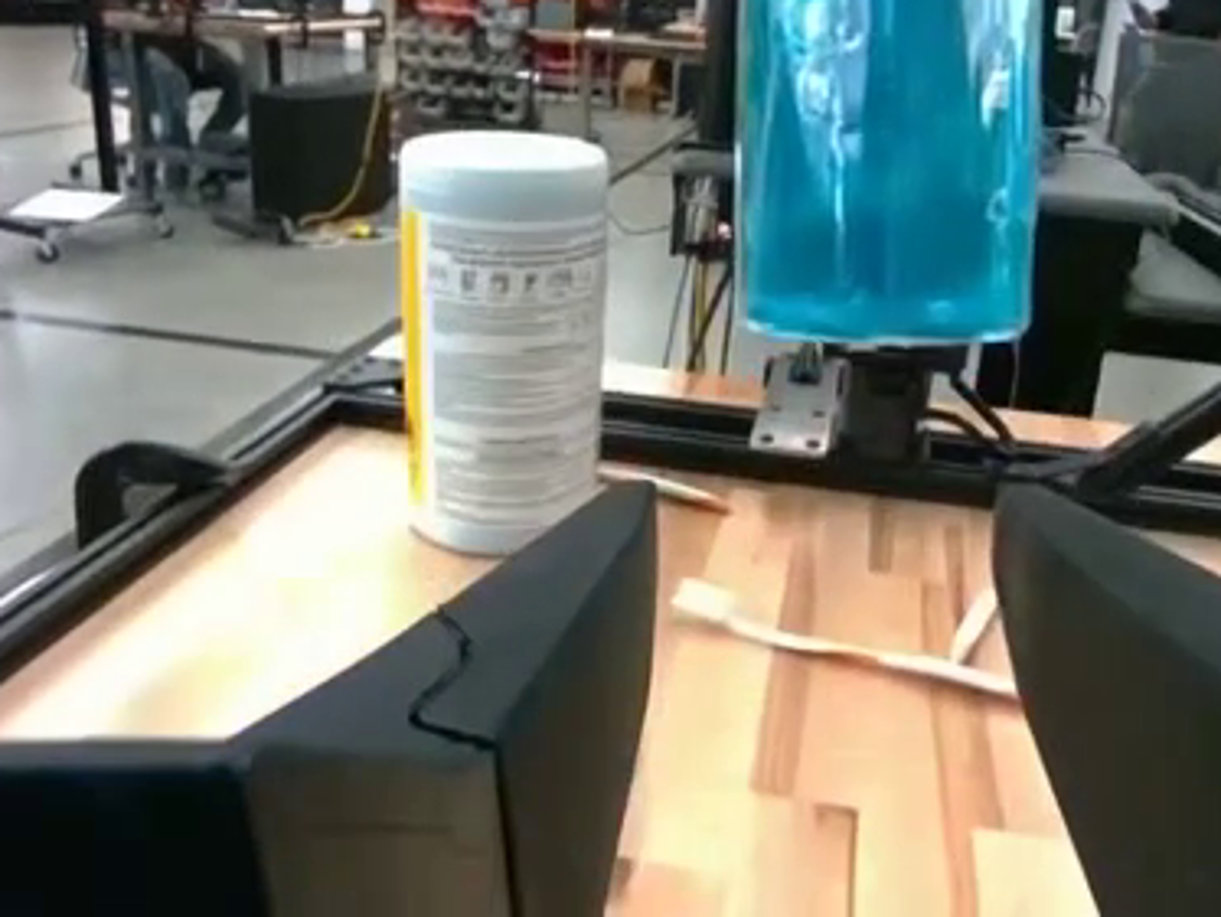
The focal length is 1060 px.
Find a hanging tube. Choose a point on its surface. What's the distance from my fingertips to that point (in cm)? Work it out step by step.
Where the fingertips would meet: at (828, 522), depth ≈ 11.0 cm
Hanging tube: at (886, 37), depth ≈ 6.7 cm
Ahead = object depth − fingertip depth = 6.7 − 11.0 = -4.3 cm
Right of the fingertips ≈ 0.0 cm
Down from the fingertips ≈ -3.8 cm
Total distance = √(ahead² + right² + down²) = √((-4.3)² + 0.0² + (-3.8)²) = 5.7 cm
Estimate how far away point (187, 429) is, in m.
2.450
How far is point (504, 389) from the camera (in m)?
0.523
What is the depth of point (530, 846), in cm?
6.4
